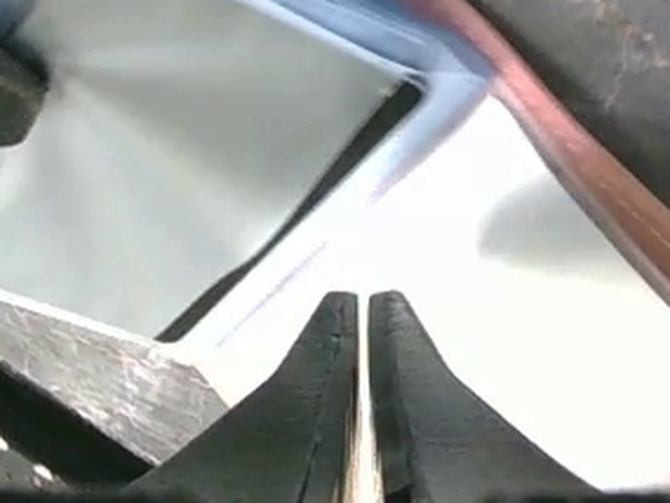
<question>Please report the distance between the lens and the spot at pixel 123,161. Answer in inches. Just the number.</question>
<answer>5.8</answer>
<question>Of the spot at pixel 252,332 and the spot at pixel 417,219, which sits deeper in the scene?</question>
<answer>spot at pixel 252,332</answer>
<question>Which has the larger distance to the camera, the spot at pixel 292,412 or the spot at pixel 48,238?</question>
<answer>spot at pixel 48,238</answer>
<question>Out of the spot at pixel 88,27 and the spot at pixel 478,229, which one is the farther away?</question>
<answer>spot at pixel 478,229</answer>
<question>I need the actual distance from the spot at pixel 88,27 to the spot at pixel 123,161, not the on-screen one. Answer in inches. Just the number.</question>
<answer>0.9</answer>
<question>what's the real distance the spot at pixel 48,238 to the spot at pixel 417,219
Answer in inches. Just the number.</question>
<answer>2.4</answer>
